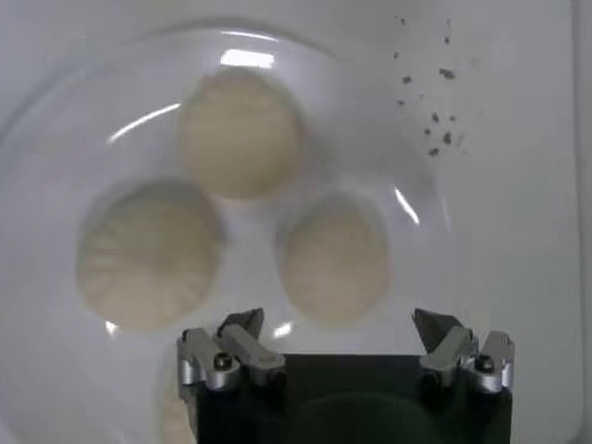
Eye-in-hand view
[request] Estimate the distance from the camera to the surface at (56, 293). Measure in millimeters.
[reply] Approx. 246 mm
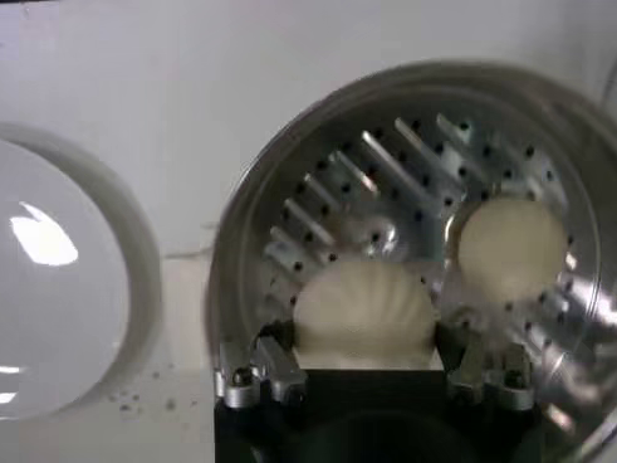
[request] Estimate the distance from the camera to the surface at (371, 62). Measure in millimeters.
[reply] Approx. 405 mm
